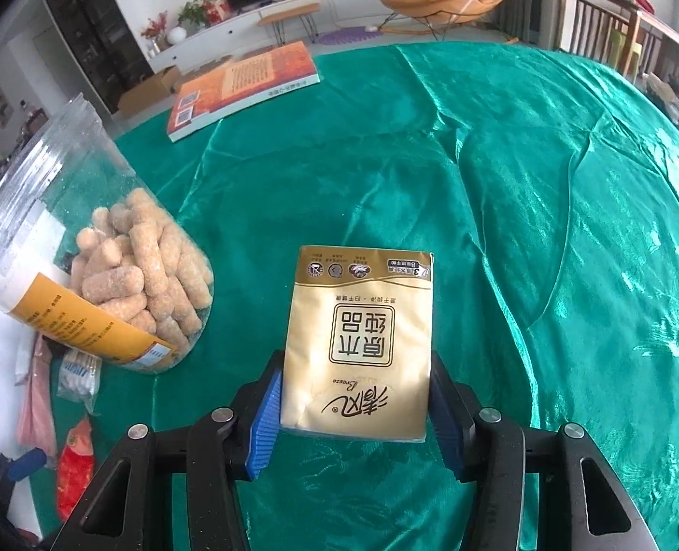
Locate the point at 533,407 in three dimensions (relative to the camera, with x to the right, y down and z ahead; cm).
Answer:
(9.4, 6.5, 11.3)

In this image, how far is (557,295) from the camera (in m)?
0.141

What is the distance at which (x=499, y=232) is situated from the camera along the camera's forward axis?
0.548 feet

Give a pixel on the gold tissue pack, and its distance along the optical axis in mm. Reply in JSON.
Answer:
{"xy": [360, 342], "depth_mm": 103}

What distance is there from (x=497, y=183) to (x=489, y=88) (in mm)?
163

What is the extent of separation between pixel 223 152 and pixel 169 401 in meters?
0.236

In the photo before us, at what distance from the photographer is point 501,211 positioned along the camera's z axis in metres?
0.173

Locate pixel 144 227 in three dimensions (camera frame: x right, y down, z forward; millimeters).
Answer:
(-99, -24, 127)

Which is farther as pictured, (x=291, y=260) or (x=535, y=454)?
(x=291, y=260)

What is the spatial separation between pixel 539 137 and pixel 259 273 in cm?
25.9

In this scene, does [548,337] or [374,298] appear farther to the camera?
[548,337]

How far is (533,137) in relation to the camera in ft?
0.664

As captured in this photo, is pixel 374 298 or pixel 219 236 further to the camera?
pixel 219 236

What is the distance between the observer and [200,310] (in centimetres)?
17.8

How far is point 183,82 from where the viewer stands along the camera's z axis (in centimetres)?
194.0

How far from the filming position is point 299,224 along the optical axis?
202 millimetres

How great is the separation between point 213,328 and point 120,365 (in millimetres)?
69

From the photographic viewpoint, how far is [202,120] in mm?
311
